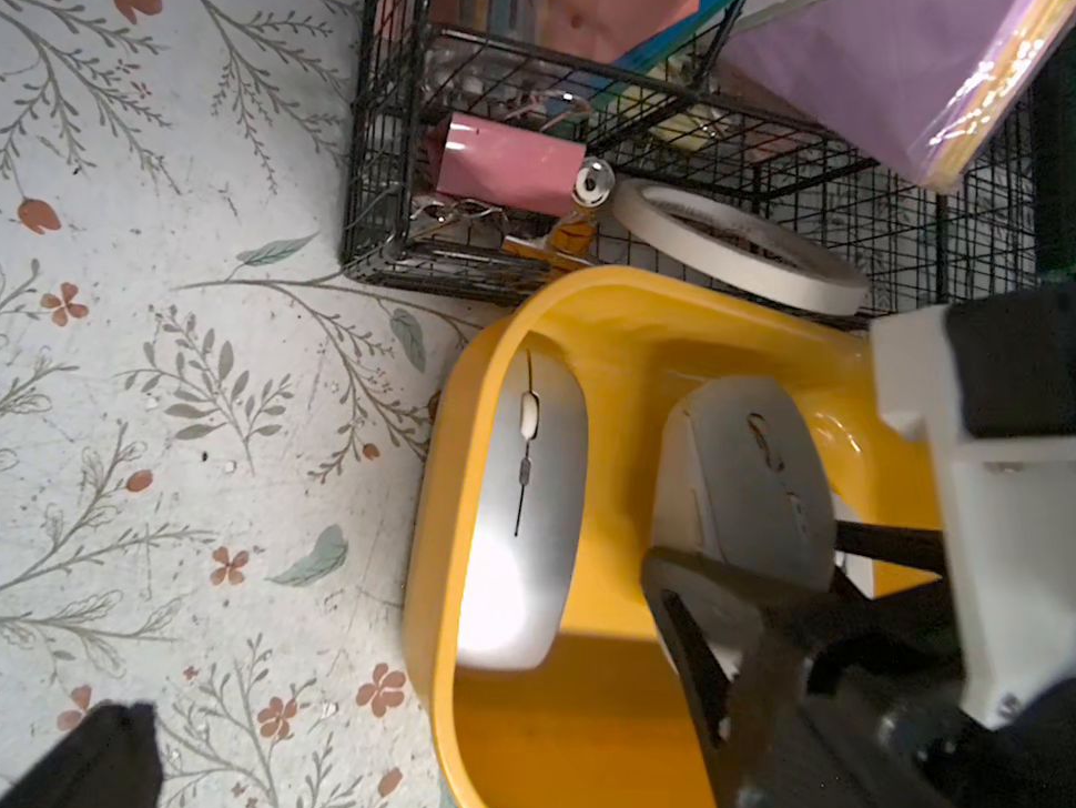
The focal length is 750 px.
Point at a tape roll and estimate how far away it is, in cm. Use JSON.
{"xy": [769, 269], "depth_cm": 22.9}
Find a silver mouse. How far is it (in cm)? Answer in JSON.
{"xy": [525, 542], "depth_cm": 25.0}
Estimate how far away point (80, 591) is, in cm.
22.9
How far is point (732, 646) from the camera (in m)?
0.22
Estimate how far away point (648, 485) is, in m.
0.30
